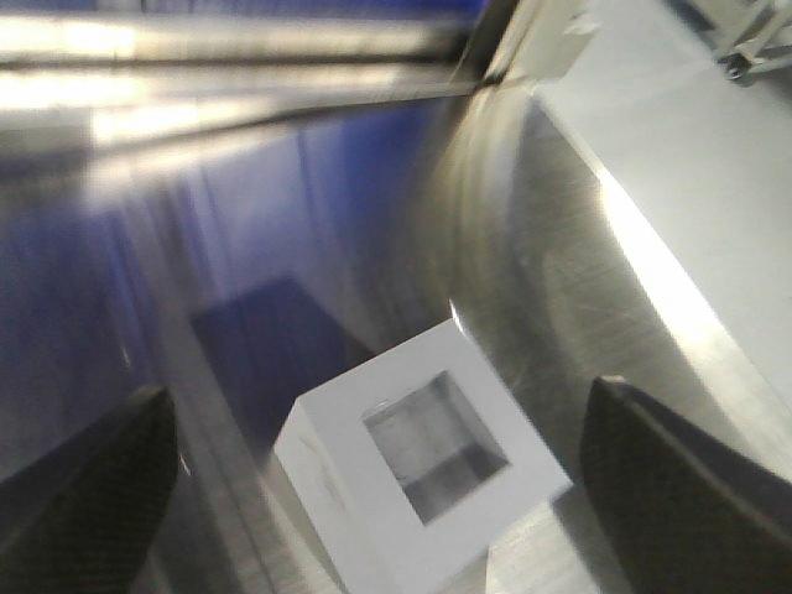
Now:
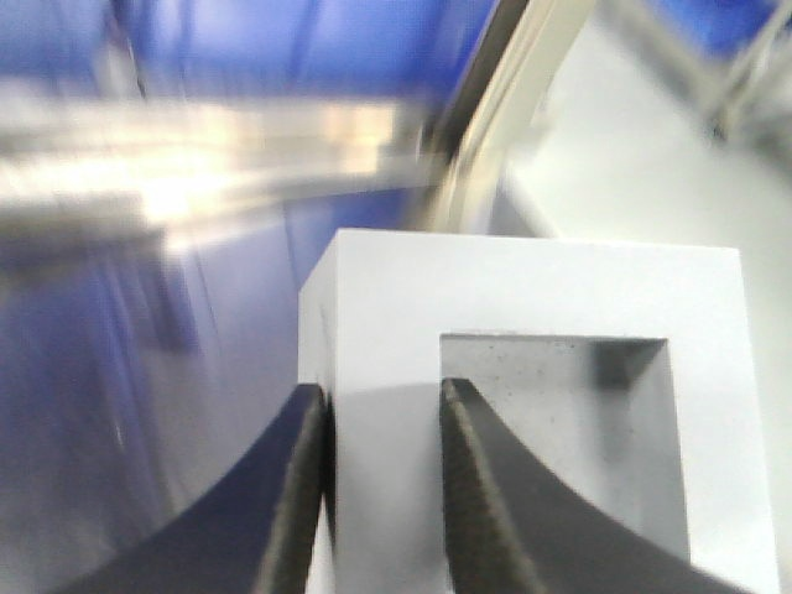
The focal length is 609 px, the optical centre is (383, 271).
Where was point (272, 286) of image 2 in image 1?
[290, 221]
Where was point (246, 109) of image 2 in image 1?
[255, 22]
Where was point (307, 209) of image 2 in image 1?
[325, 137]
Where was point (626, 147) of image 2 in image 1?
[640, 86]
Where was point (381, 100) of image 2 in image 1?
[403, 15]
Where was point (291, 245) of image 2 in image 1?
[309, 176]
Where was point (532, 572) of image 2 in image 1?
on the gripper
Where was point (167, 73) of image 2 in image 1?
out of view
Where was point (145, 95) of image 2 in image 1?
out of view
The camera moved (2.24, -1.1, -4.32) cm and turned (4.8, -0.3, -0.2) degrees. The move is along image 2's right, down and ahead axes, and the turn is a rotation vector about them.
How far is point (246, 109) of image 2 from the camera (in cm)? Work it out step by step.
Match in image 1: (255, 22)
Lens distortion: small
Corrected for the turn = (255, 22) rotated by (-4.8, 0.3, 0.2) degrees = (263, 80)
Parallax in y = 80 - 109 = -29 px
Pixels from centre = 80 - 271 = -191 px
Depth = (focal length * move down - pixels from centre * move ahead) / parallax = (609 * (-1.1) - (-191) * (-4.32)) / (-29) = (-669.9 - 825.12) / (-29) = -1495.02 / (-29) = 51.6 cm
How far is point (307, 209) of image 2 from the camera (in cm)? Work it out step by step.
Match in image 1: (325, 137)
Lens distortion: small
Corrected for the turn = (325, 137) rotated by (-4.8, 0.3, 0.2) degrees = (329, 190)
Parallax in x = 329 - 307 = 22 px
Pixels from centre = 329 - 383 = -54 px
Depth = (focal length * move right - pixels from centre * move ahead) / parallax = (609 * 2.24 - (-54) * (-4.32)) / 22 = (1364.16 - 233.28) / 22 = 1130.88 / 22 = 51.4 cm
